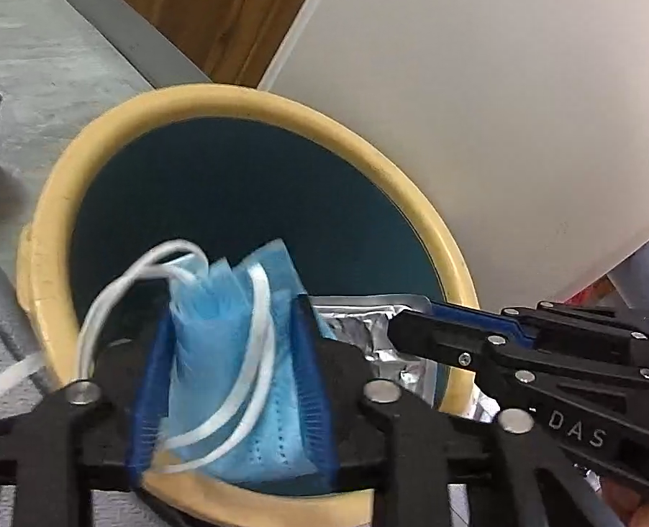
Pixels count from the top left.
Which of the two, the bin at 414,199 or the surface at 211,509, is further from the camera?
The bin at 414,199, by depth.
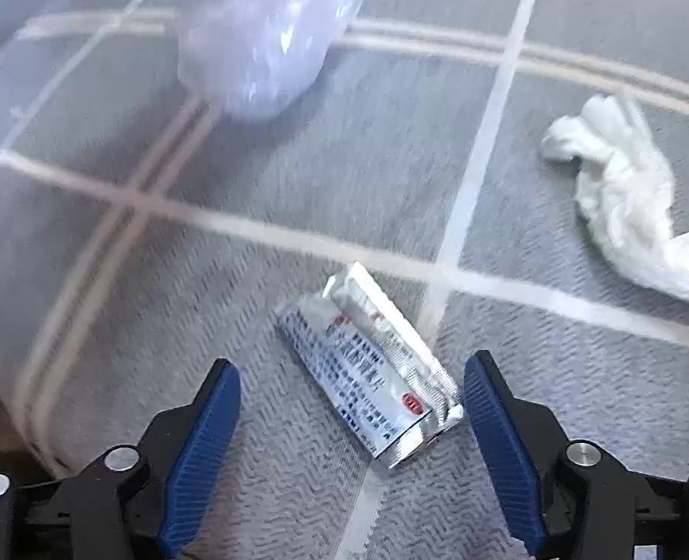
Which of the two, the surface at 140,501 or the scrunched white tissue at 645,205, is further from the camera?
The scrunched white tissue at 645,205, by depth.
